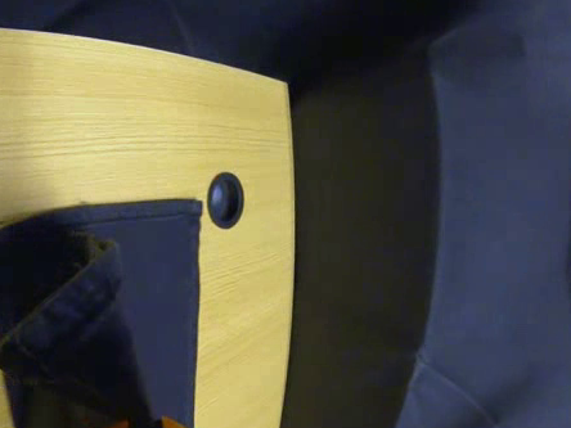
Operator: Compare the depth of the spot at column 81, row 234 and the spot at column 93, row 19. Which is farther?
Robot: The spot at column 93, row 19
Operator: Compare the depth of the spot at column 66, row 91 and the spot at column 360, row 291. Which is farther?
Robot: The spot at column 360, row 291
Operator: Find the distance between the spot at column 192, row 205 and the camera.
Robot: 12.9 inches
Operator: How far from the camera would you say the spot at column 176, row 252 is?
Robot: 12.3 inches
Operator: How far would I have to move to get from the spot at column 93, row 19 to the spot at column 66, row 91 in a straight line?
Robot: 14.1 inches
